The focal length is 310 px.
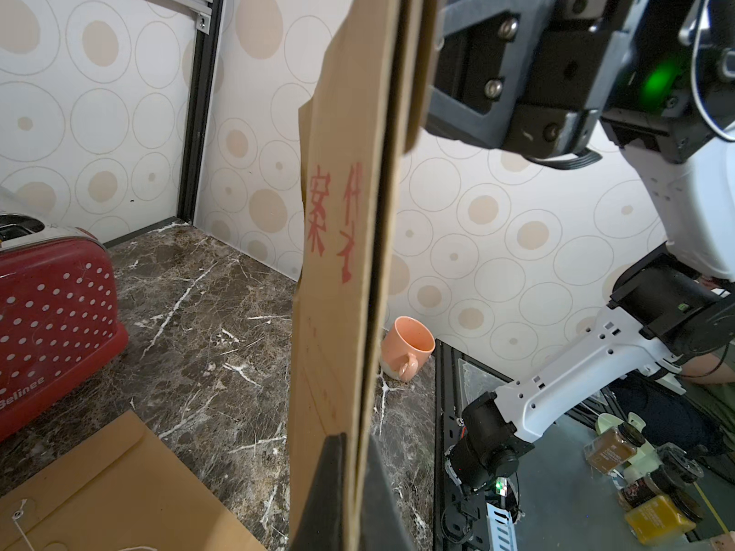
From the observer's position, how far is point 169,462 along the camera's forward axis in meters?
0.35

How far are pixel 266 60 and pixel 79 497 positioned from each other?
72.0 centimetres

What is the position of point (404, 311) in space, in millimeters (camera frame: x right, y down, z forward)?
(93, 87, 797)

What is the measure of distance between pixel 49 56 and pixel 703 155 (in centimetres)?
72.4

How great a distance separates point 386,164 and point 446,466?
0.56 m

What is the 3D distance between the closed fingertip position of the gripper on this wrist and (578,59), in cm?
17.1

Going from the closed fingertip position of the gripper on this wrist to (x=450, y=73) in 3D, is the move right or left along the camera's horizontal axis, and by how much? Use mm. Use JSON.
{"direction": "right", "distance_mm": 47}

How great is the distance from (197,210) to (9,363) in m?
0.59

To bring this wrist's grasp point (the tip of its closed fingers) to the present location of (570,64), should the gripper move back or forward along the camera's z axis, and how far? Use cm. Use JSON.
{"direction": "forward", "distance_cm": 4.4}

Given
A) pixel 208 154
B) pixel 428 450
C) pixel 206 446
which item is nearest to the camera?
pixel 206 446

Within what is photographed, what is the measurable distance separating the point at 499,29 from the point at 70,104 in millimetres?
622

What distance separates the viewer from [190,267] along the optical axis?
62.7cm

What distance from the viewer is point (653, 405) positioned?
116.1 centimetres

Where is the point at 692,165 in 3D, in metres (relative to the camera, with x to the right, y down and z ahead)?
(0.223, -0.071, 0.228)

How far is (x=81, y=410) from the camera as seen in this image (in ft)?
1.17

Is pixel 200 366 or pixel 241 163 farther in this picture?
pixel 241 163

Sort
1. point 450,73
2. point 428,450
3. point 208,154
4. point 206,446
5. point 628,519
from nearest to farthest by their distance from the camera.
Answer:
point 450,73 < point 206,446 < point 428,450 < point 628,519 < point 208,154

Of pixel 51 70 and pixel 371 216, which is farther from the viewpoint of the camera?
pixel 51 70

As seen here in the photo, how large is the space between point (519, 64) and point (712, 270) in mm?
324

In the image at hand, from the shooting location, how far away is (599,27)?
135 mm

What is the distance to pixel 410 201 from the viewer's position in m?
0.69

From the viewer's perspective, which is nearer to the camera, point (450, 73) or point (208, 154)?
point (450, 73)

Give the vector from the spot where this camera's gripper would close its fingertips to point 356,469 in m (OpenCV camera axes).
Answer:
(0.003, -0.008, -0.023)

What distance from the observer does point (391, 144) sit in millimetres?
64

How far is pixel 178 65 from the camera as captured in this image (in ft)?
1.97

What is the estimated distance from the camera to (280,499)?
37.9 centimetres

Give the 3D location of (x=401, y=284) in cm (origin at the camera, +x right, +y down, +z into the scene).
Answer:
(8.1, 2.2, 77.0)
